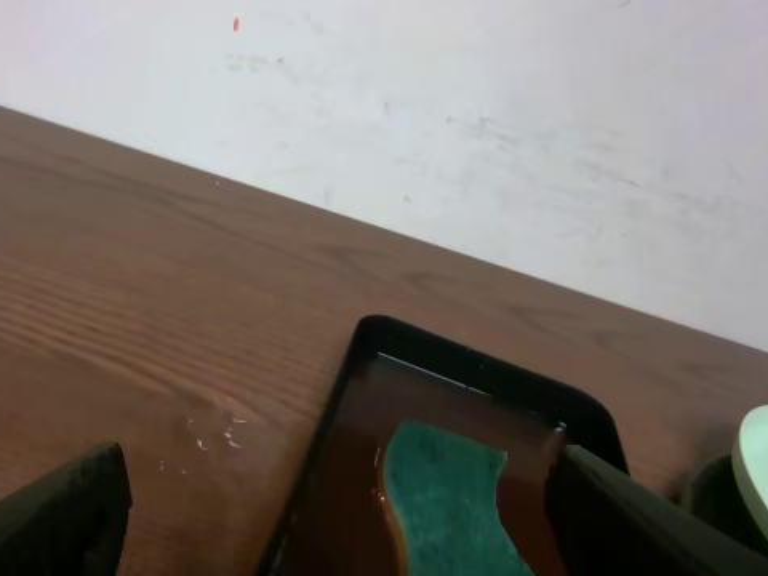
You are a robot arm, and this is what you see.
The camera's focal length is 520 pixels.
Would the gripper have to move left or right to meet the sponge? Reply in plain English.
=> It's right for the sponge.
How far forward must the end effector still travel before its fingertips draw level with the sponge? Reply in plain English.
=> 5.4 inches more.
